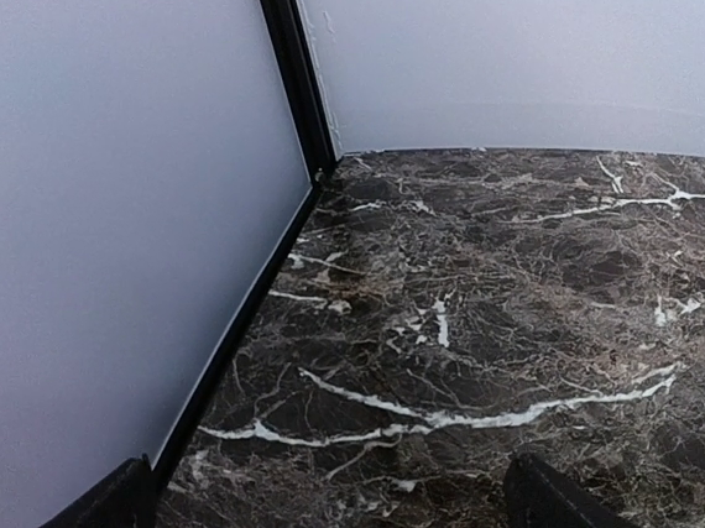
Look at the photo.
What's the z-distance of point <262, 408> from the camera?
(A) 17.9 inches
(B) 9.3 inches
(B)
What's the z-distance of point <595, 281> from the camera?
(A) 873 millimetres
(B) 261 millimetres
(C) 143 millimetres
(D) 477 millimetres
(B)
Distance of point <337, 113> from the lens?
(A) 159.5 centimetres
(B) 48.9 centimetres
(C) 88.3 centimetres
(B)
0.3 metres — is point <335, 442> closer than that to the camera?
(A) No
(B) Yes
(B)
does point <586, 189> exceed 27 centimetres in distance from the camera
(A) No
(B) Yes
(B)
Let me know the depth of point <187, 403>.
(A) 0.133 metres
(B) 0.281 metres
(B)
